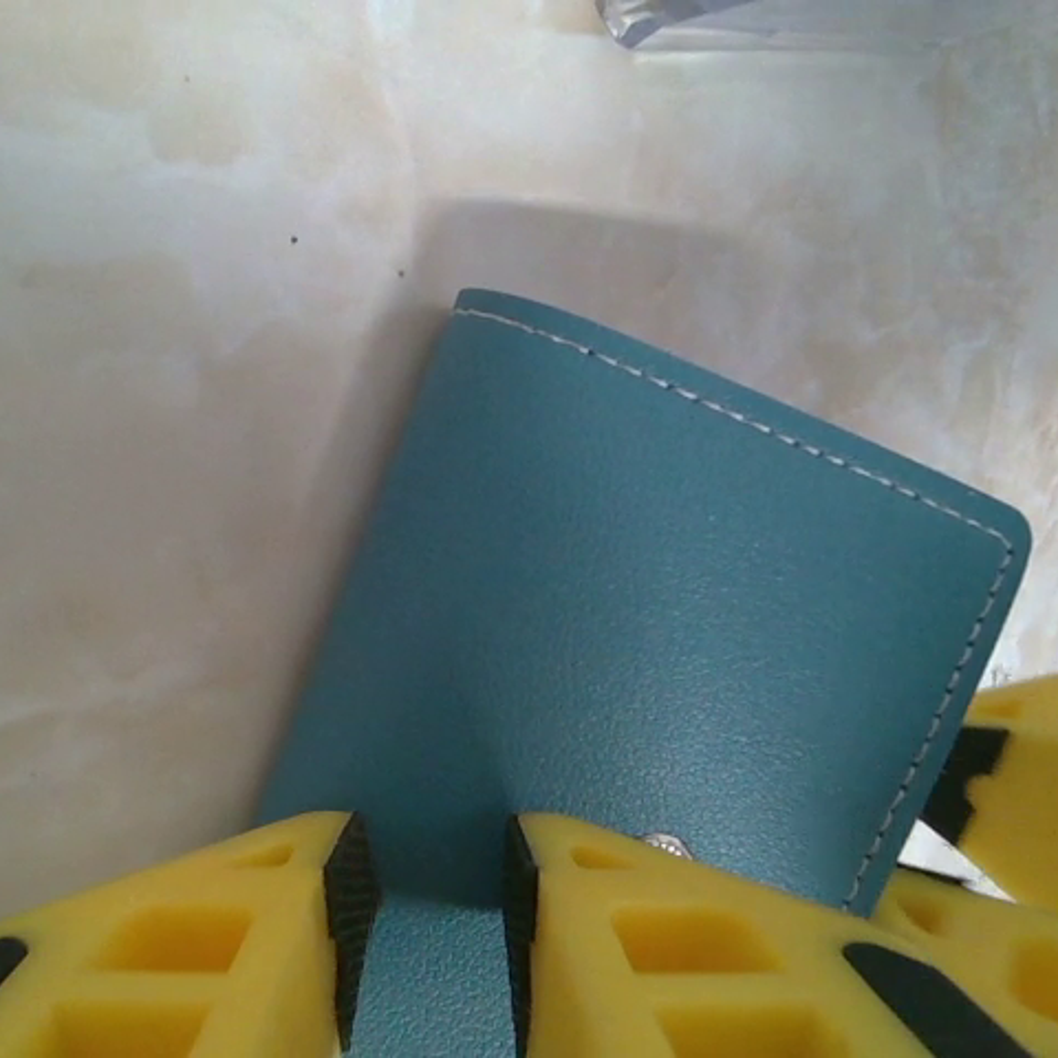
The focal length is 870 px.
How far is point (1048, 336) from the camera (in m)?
0.222
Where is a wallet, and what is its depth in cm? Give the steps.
Location: (646, 600)
Edges: (327, 629), (896, 857)
Apparent span = sqrt((896 - 327)^2 + (857 - 629)^2) = 613 px
Physical span ≈ 6.9 cm
Distance = focal length * physical span / apparent span = 870 * 6.9 / 613 = 9.8 cm
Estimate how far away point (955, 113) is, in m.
0.172
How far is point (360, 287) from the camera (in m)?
0.097
